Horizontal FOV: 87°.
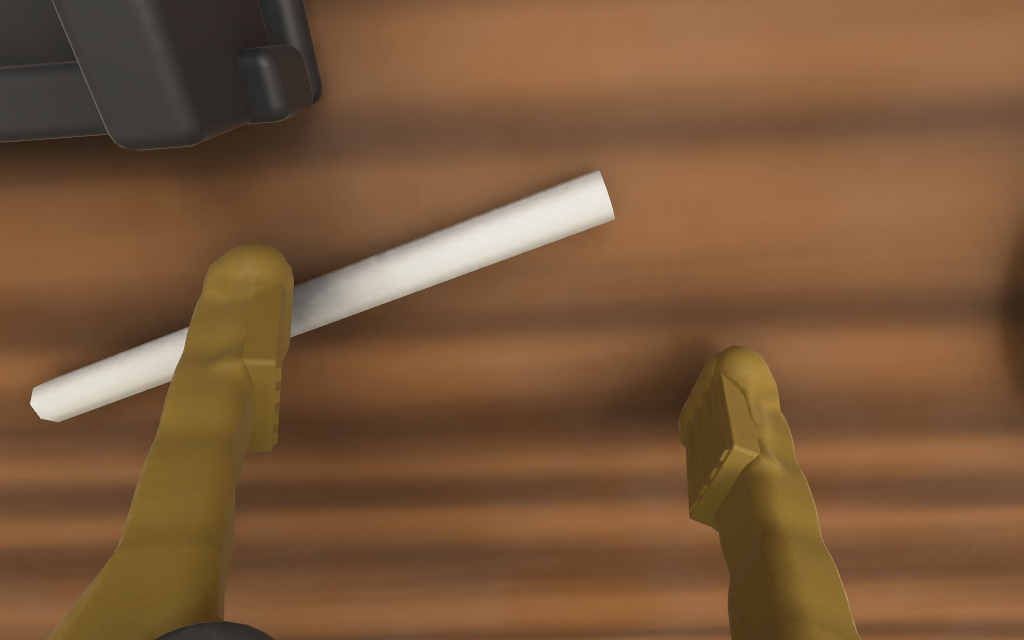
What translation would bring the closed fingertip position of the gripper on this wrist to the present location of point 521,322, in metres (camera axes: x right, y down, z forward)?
(0.005, -0.006, 0.008)

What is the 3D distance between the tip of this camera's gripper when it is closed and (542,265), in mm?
22

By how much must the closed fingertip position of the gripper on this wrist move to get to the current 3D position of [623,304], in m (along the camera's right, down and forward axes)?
(0.032, -0.010, 0.006)

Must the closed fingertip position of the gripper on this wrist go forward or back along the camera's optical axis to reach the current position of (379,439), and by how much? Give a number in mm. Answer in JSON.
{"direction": "forward", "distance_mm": 29}

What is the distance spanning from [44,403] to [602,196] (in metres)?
0.155

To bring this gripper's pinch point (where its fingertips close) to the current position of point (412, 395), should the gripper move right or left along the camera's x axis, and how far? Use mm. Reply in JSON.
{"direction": "left", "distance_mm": 27}

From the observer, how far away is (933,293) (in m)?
0.140

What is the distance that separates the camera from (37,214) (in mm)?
129

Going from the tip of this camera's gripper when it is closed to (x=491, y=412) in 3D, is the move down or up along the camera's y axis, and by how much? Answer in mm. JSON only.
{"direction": "down", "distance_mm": 21}

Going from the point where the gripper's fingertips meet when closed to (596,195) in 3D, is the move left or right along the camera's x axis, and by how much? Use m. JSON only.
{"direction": "right", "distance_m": 0.020}

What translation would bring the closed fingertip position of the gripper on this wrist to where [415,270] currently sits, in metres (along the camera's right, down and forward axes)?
(-0.020, -0.018, -0.012)

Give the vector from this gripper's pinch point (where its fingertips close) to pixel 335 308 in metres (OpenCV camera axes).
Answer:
(-0.040, -0.009, -0.007)

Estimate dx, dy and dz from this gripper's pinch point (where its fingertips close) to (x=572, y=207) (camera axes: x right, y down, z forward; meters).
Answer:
(0.015, -0.031, -0.019)

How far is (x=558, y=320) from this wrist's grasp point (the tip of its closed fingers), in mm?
18

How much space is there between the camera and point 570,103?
11.7cm

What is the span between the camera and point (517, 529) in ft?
0.605

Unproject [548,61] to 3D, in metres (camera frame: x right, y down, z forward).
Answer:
(0.008, -0.054, 0.113)

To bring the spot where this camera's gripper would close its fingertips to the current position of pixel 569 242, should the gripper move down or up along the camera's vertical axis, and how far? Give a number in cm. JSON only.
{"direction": "up", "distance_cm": 2.5}
